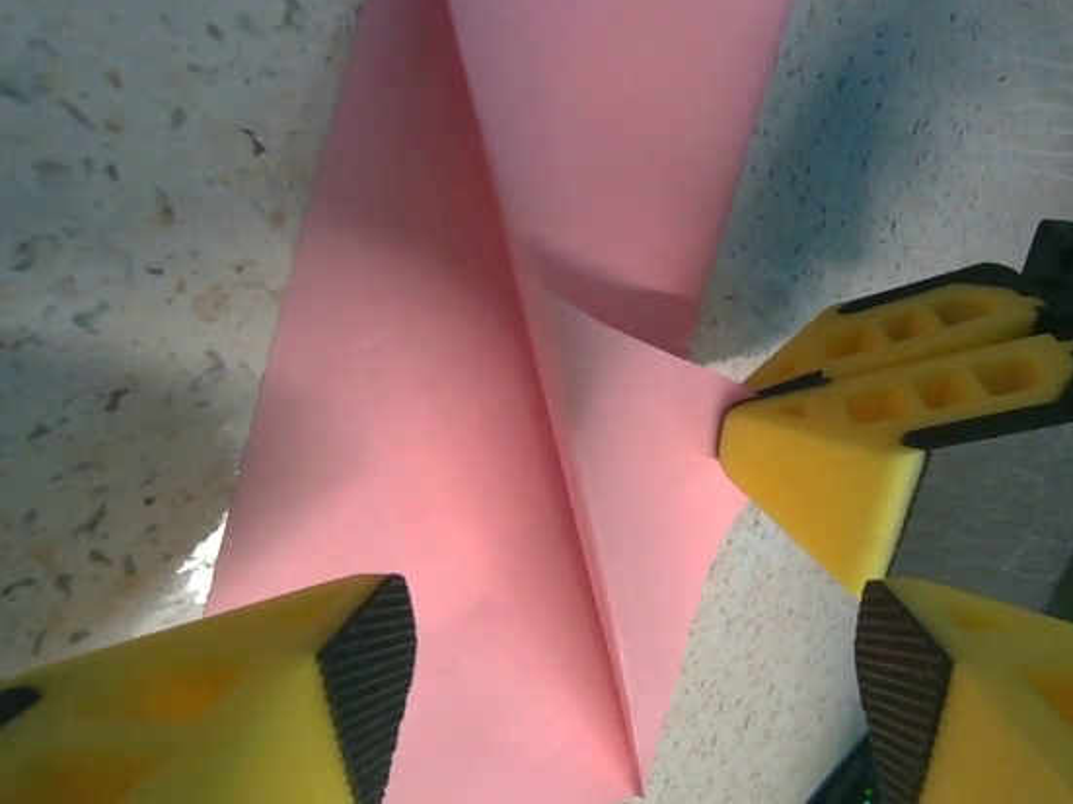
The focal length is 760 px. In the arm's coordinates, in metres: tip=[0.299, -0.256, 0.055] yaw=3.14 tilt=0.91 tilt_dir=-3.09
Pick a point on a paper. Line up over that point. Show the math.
Paper: at (460, 435)
Where the gripper would land: (410, 482)
Gap right in the image ~ 0.010 m
Gap up in the image ~ 0.003 m
Image right, in the arm's axes = (cos(yaw), sin(yaw)) = (cos(3.14), sin(3.14)) = (-1.000, 0.002)
Image up, in the arm's axes = (-sin(yaw), cos(yaw)) = (-0.002, -1.000)
Move = gap right * image right + gap up * image up = 0.010 * (-1.000, 0.002) + 0.003 * (-0.002, -1.000) = (-0.010, -0.003) m
New position = tip + move = (0.299, -0.256) + (-0.010, -0.003) = (0.289, -0.259) m
Length of the move = sqrt((-0.010)**2 + (-0.003)**2) = 0.010 m
Lined up before the move (within 0.02 m)? 0.010 < 0.02, so yes
